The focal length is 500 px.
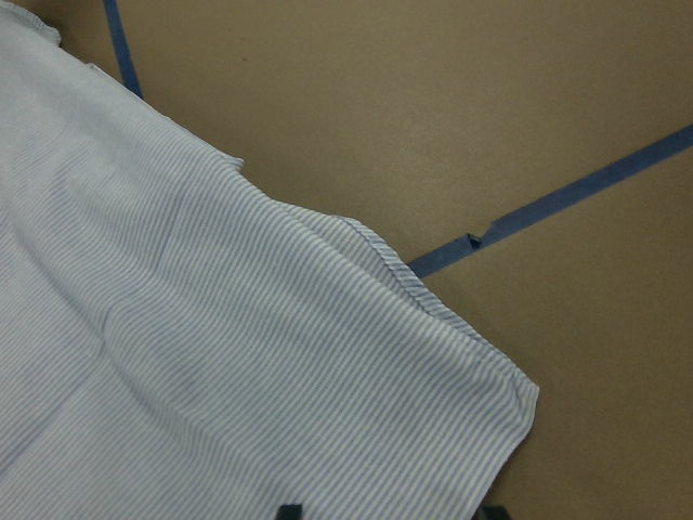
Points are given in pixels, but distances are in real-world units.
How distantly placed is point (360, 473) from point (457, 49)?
0.229 meters

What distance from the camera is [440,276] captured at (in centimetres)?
21.5

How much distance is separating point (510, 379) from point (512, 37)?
0.641ft

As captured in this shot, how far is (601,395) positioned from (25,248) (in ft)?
0.929

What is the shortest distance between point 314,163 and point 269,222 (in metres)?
0.067

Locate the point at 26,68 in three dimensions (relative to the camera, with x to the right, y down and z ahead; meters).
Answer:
(-0.190, -0.112, 0.294)

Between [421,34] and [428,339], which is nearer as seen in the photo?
[428,339]

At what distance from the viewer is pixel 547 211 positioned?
221mm

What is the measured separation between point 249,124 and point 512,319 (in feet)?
0.590

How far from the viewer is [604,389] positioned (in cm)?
18.2

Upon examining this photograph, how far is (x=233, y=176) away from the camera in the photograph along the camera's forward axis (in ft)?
0.693

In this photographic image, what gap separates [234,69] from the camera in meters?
0.314

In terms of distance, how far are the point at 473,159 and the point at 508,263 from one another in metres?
0.058

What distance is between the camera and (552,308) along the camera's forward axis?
0.658ft

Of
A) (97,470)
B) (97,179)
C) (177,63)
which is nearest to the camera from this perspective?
(97,470)

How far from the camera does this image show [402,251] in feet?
0.736

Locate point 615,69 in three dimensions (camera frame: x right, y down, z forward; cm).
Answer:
(13.5, -9.5, 25.2)

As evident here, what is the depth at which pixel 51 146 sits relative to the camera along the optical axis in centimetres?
26.9

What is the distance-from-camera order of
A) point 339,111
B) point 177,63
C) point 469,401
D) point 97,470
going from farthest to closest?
point 177,63 → point 339,111 → point 97,470 → point 469,401

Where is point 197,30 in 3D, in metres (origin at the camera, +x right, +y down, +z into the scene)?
(-0.103, -0.155, 0.341)

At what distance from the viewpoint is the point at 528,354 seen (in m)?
0.194

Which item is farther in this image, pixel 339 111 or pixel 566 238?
pixel 339 111
